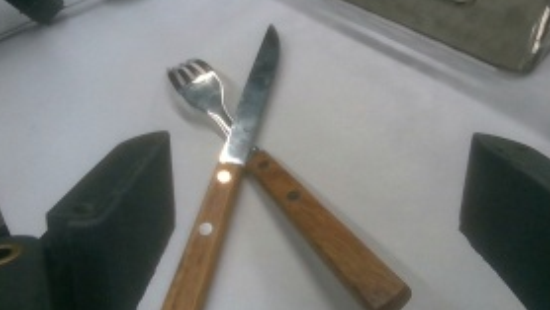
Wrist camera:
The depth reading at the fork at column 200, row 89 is 9.4 inches.
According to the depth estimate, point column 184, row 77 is 9.8 inches from the camera.
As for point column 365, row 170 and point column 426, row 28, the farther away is point column 426, row 28.
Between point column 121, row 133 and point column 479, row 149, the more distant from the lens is point column 121, row 133.
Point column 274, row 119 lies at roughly 9.2 inches from the camera.
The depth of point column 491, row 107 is 8.4 inches.
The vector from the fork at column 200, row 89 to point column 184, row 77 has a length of 0.7 inches.
